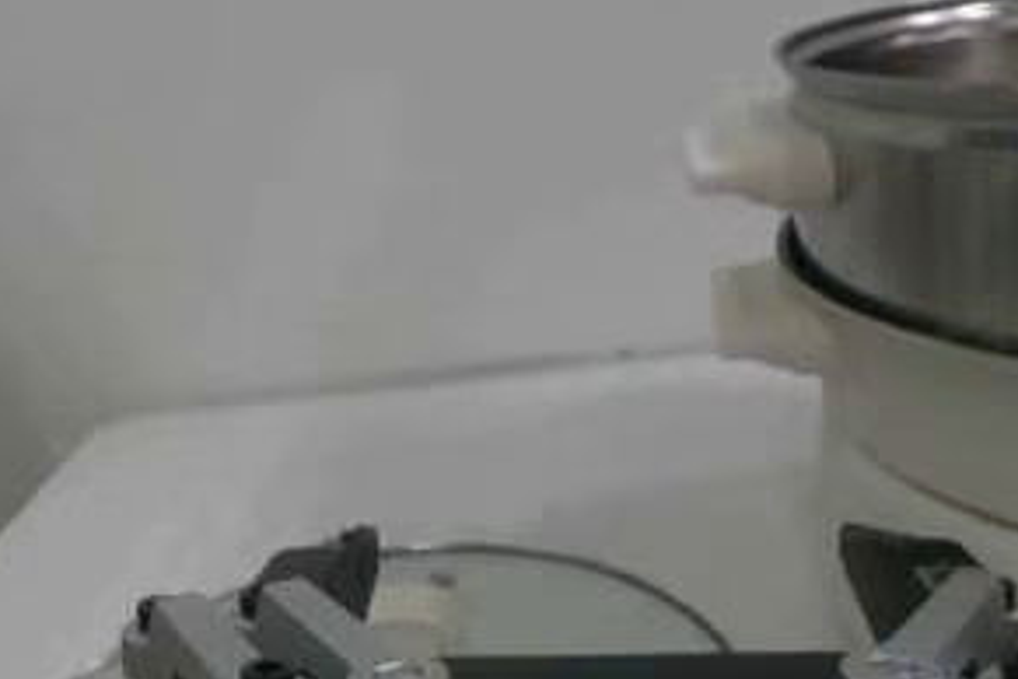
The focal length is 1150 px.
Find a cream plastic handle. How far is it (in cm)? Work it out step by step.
Location: (757, 155)
Edges: (687, 154), (834, 154)
Size in the image = 834 - 687 = 147 px
Physical size ≈ 4.8 cm
Distance from the camera = focal length · physical size / size in the image = 1150 · 4.8 / 147 = 37.6 cm
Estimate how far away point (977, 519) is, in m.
0.346
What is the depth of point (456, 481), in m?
0.608
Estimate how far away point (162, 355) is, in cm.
74.0
